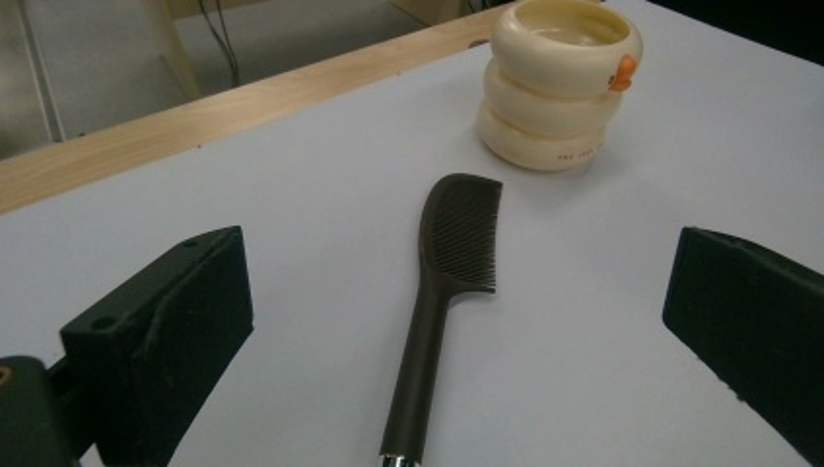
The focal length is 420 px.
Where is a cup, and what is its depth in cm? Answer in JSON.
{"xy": [568, 47], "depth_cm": 26.1}
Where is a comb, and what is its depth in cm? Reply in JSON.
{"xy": [459, 218], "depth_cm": 28.8}
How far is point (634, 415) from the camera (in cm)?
21.3
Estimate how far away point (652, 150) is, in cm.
35.6
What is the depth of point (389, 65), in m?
0.472
